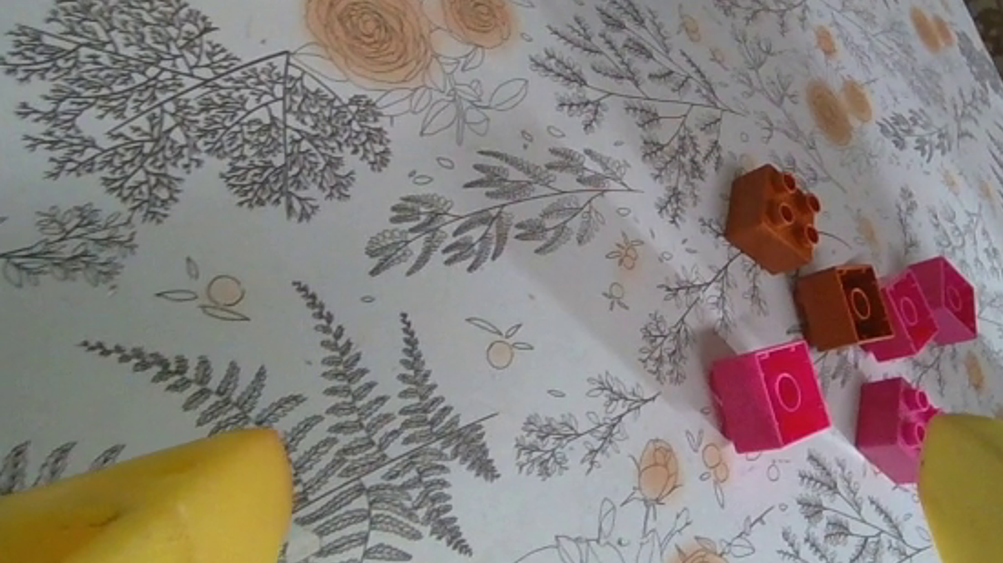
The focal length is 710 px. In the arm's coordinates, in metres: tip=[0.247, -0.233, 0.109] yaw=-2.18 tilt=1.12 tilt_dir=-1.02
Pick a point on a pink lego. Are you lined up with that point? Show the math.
Pink lego: at (768, 398)
Going straight down, the gripper lands at: (334, 517)
Error right in the picture ≈ 0.126 m
Error up in the picture ≈ 0.041 m
Picture right, in the arm's axes = (cos(yaw), sin(yaw)) = (cos(-2.18), sin(-2.18)) = (-0.572, -0.820)
Picture up, in the arm's axes = (-sin(yaw), cos(yaw)) = (0.820, -0.572)
Move = error right * picture right + error up * picture up = 0.126 * (-0.572, -0.820) + 0.041 * (0.820, -0.572) = (-0.038, -0.127) m
Goal = tip + move = (0.247, -0.233) + (-0.038, -0.127) = (0.209, -0.360) m
Distance to move = sqrt((-0.038)^2 + (-0.127)^2) = 0.133 m
Lined up (within 0.02 m)? 0.133 >= 0.02, so no
